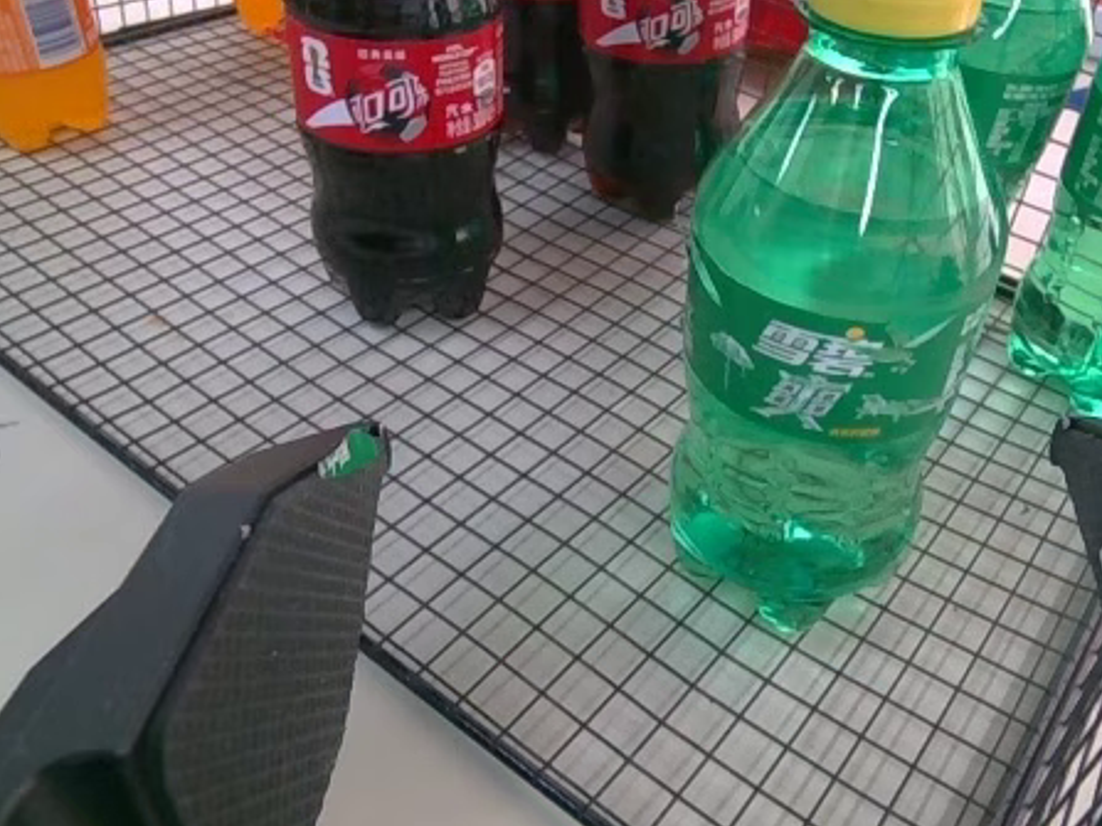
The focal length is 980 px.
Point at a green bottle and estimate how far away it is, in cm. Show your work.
Position in the image: (836, 299)
Opposite edges: (694, 220), (986, 304)
Apparent span = √((986 - 694)² + (304 - 220)²) = 304 px
Physical span ≈ 6.0 cm
Distance from the camera = focal length × physical span / apparent span = 980 × 6.0 / 304 = 19.3 cm
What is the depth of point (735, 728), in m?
0.228
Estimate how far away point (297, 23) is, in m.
0.269
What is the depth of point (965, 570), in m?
0.273
